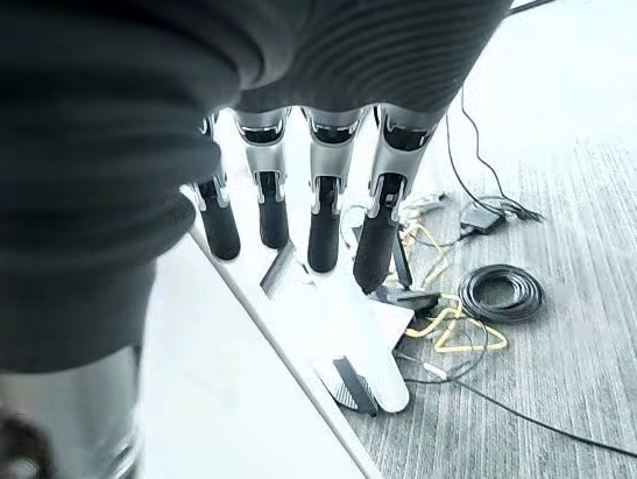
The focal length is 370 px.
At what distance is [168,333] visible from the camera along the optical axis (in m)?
0.130

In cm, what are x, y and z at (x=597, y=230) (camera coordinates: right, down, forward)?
(63.4, -1.8, 88.6)

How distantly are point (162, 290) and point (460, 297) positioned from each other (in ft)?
2.707

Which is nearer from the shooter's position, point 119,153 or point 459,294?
point 119,153

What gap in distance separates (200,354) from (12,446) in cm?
7.2

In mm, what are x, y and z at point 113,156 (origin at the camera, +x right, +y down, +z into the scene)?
(-28, -11, 50)

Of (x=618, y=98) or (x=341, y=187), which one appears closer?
(x=341, y=187)

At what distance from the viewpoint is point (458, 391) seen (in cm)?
72.4

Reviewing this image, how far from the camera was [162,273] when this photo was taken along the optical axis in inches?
5.18

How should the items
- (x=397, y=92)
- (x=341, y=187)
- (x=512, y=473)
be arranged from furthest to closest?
(x=512, y=473) → (x=341, y=187) → (x=397, y=92)

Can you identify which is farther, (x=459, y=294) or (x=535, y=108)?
(x=535, y=108)

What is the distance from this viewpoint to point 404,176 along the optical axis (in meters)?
0.128

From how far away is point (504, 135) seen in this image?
1.201 metres

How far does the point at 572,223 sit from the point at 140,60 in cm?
106.6

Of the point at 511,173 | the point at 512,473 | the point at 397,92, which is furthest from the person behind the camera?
the point at 511,173

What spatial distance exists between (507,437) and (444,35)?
737mm

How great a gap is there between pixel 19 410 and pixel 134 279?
0.102 feet

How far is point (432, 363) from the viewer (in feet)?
2.576

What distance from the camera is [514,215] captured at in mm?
968

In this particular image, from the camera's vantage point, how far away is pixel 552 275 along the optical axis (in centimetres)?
84.2

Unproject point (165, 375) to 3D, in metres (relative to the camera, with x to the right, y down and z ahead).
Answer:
(-0.056, 0.050, 0.127)

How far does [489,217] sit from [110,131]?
3.373 ft

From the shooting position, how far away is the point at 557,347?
0.726 m
